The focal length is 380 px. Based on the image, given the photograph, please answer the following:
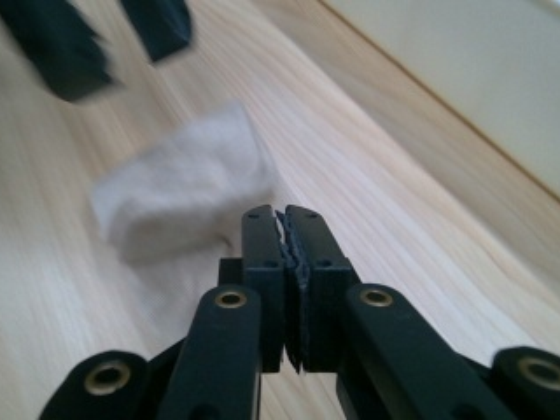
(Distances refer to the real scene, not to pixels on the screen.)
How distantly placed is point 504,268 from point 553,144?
0.205ft

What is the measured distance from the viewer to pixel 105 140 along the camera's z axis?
0.671 feet

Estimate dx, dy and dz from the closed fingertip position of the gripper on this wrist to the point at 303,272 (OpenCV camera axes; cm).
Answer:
(0.6, 0.5, -4.3)

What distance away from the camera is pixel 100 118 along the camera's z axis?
0.213 metres

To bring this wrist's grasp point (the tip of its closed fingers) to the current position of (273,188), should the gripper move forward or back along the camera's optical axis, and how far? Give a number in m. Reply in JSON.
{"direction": "forward", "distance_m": 0.083}

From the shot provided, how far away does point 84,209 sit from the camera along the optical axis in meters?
0.183

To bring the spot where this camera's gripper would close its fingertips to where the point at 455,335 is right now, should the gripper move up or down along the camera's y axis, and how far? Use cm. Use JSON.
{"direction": "down", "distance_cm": 4.6}

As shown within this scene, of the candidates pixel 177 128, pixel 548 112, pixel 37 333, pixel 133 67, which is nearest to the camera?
pixel 37 333

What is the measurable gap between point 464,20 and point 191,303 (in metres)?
0.188

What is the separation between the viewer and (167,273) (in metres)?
0.170

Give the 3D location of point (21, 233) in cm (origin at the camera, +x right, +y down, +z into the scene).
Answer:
(-12.6, 1.2, 17.4)

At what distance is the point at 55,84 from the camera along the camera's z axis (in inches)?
4.10

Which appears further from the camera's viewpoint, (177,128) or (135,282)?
(177,128)

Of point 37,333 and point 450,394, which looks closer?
point 450,394

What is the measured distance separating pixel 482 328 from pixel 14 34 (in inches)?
7.87

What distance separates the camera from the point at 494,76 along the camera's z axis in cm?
19.6

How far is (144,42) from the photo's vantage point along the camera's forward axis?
13.8cm

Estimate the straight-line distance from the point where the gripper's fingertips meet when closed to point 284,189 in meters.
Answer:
0.086

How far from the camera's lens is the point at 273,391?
15.0 centimetres

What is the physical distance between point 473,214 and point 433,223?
0.071ft

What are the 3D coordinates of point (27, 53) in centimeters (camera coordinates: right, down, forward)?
(-7.1, -4.4, 10.0)

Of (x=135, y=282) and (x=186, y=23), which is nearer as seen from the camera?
(x=186, y=23)

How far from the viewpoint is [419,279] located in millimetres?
178

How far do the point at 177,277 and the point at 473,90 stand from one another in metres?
0.181

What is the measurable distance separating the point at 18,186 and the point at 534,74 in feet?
0.834

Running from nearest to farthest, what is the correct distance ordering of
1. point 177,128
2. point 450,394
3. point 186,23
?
point 450,394
point 186,23
point 177,128

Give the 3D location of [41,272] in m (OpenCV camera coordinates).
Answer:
(-0.111, 0.029, 0.166)
